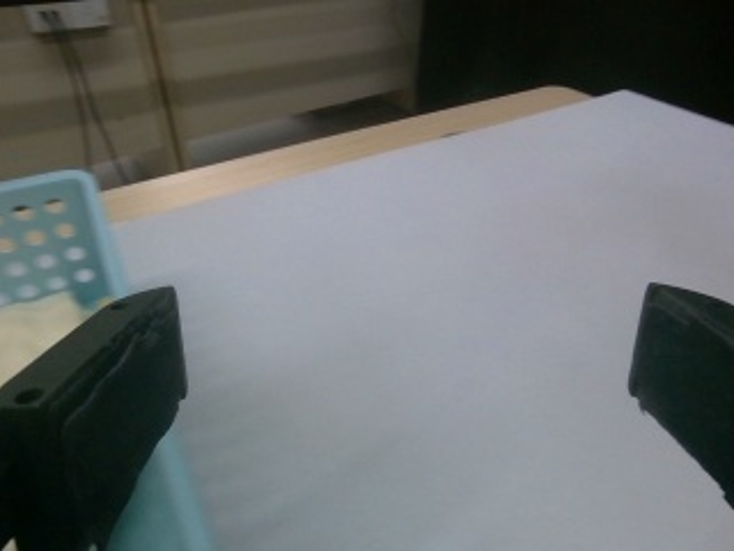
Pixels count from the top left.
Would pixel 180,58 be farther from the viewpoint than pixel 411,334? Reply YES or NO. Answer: YES
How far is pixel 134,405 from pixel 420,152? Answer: roughly 44.0 centimeters
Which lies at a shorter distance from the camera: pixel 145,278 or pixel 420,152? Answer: pixel 145,278
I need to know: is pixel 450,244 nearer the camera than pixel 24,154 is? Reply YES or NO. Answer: YES
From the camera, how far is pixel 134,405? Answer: roughly 7.4 centimeters
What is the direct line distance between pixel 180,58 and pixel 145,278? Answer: roughly 124.8 centimeters
